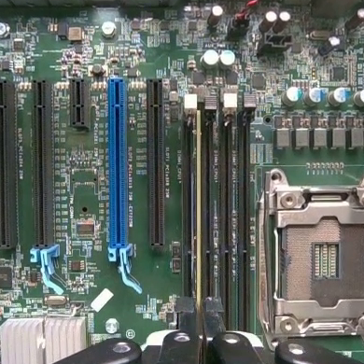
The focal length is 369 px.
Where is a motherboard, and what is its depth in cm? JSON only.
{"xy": [89, 190], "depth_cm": 20.5}
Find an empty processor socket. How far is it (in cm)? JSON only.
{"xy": [327, 256], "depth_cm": 20.7}
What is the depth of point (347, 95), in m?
0.20
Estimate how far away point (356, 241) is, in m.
0.21
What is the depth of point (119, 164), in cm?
19.8
